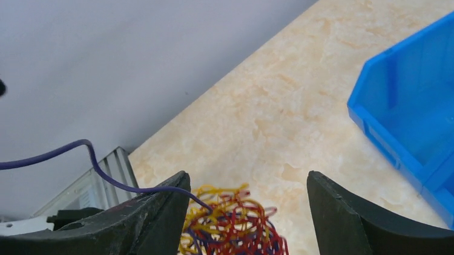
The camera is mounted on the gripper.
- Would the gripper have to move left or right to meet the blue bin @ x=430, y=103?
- right
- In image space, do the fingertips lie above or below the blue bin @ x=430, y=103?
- below
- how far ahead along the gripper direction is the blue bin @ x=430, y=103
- 21.1 cm
